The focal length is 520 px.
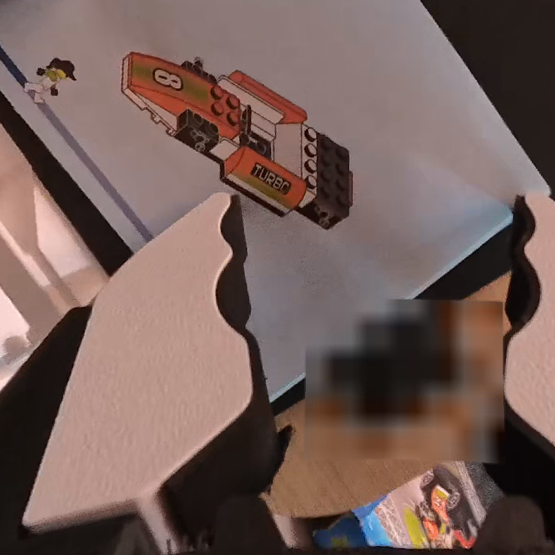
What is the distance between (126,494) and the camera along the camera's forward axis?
69mm

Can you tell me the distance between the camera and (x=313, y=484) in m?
0.166

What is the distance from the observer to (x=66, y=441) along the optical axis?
0.077 meters

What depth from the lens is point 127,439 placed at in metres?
0.075
